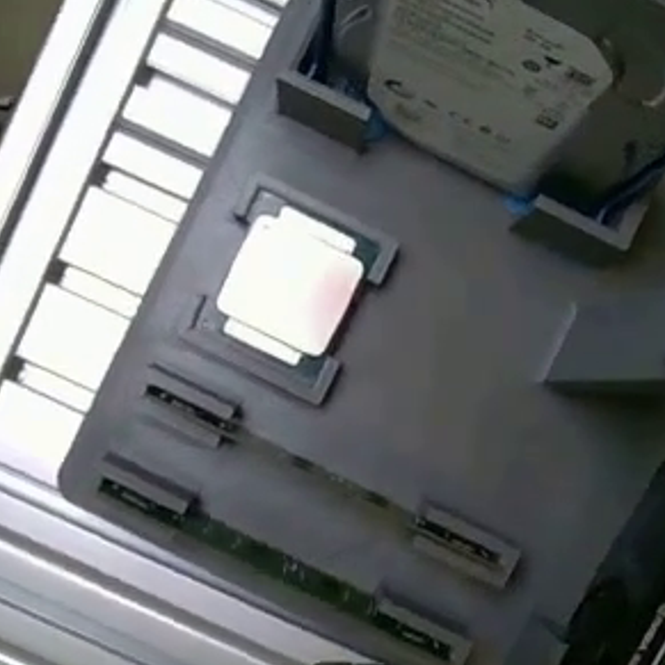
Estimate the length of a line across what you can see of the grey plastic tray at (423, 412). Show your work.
True size ≈ 17.1 cm
Edge pixels: (298, 620), (503, 201)
Size in the image = sqrt((503 - 298)^2 + (620 - 201)^2) = 466 px
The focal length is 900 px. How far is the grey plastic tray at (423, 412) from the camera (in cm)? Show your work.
Distance from the camera = focal length * true size / size in the image = 900 * 17.1 / 466 = 33.0 cm
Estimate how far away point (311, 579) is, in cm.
32.5
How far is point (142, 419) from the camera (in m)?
0.330
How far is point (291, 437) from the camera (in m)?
0.329
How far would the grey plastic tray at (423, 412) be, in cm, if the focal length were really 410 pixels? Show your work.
Distance from the camera = focal length * true size / size in the image = 410 * 17.1 / 466 = 15.0 cm
